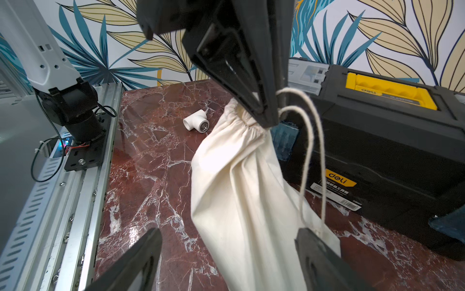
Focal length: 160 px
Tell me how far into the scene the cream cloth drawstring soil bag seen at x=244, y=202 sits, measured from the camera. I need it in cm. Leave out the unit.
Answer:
12.6
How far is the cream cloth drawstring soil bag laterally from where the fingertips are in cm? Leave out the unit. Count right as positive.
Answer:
1.1
